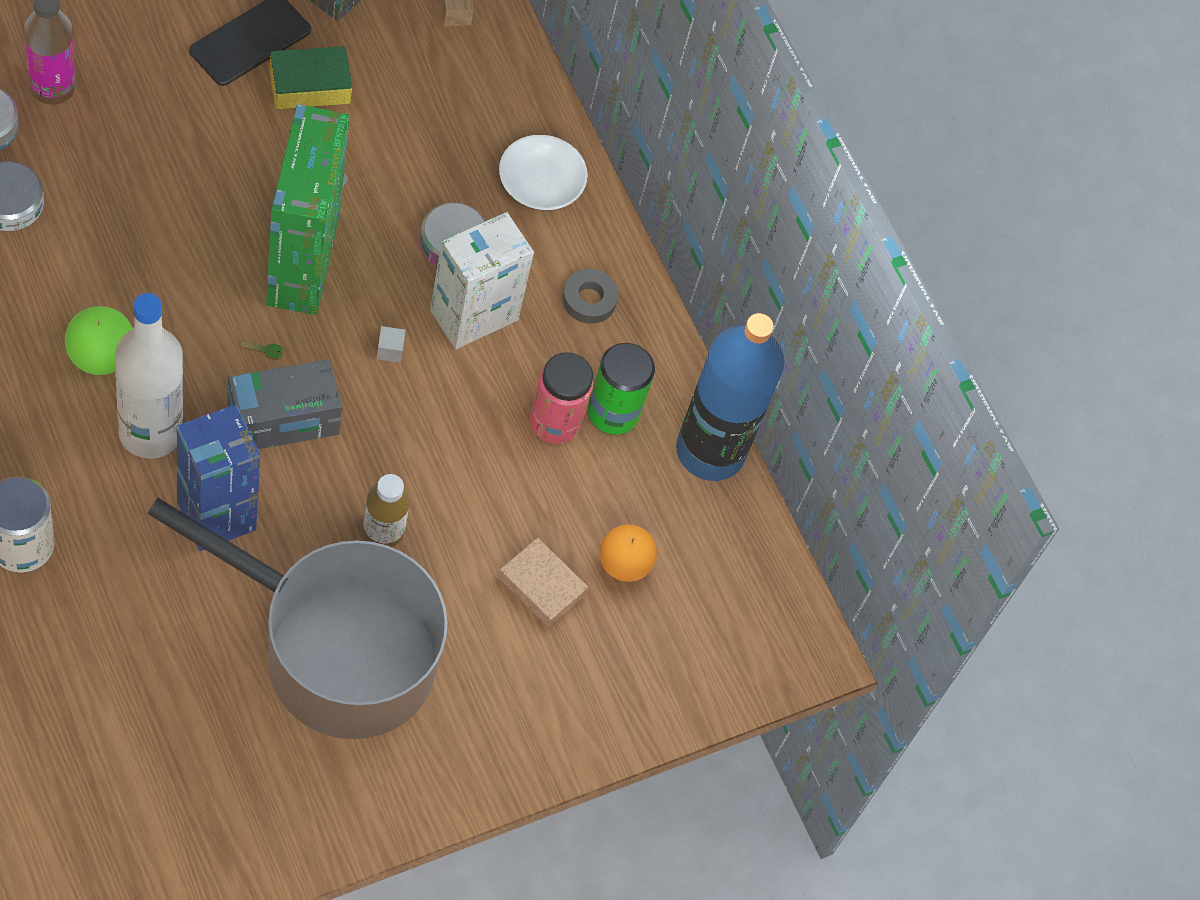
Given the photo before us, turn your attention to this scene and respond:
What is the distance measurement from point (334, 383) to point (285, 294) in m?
0.16

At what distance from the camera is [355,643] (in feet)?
10.02

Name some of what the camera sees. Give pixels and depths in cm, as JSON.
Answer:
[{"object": "bottle", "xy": [50, 53], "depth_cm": 323.3}]

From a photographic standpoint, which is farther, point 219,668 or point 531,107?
point 531,107

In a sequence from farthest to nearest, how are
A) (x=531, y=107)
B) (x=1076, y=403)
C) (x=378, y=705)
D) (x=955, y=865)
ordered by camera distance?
1. (x=1076, y=403)
2. (x=955, y=865)
3. (x=531, y=107)
4. (x=378, y=705)

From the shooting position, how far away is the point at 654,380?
327.3 cm

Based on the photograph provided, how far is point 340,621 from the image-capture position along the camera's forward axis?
3.06 meters

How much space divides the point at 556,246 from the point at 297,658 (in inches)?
25.80

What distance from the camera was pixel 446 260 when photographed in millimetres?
3140

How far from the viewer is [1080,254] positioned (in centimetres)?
437.4

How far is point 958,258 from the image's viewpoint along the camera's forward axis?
14.228ft

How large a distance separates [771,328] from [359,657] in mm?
610

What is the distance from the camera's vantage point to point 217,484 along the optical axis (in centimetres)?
294.4

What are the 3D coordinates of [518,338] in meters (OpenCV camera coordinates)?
(-0.101, -0.139, 3.273)

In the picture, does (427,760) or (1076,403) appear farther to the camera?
(1076,403)

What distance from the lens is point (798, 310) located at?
326.5 cm

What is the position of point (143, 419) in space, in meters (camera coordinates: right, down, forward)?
(-0.528, -0.035, 3.039)

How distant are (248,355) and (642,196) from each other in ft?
2.29
